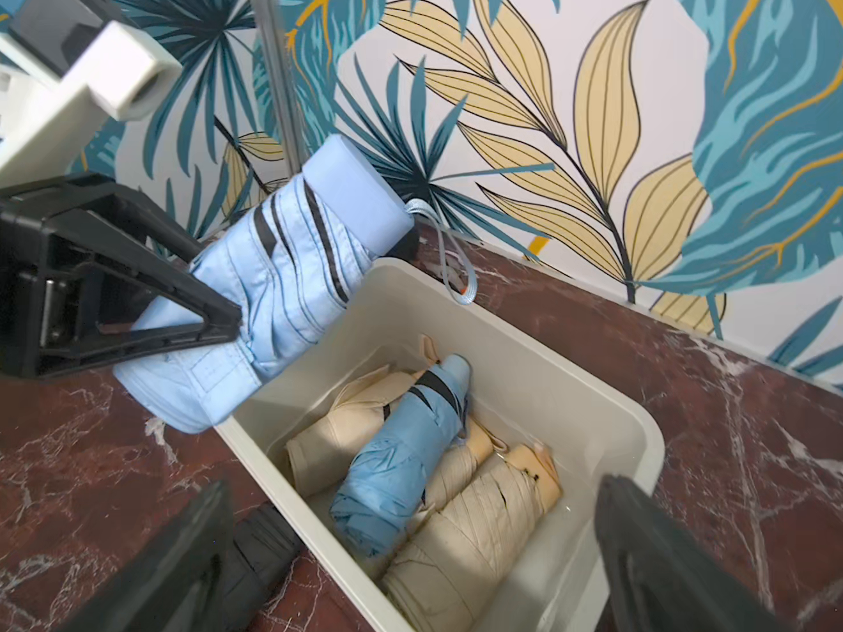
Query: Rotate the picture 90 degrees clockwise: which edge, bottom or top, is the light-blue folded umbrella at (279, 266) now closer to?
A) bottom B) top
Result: B
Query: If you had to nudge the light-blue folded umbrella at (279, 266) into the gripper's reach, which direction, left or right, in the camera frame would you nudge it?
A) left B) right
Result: B
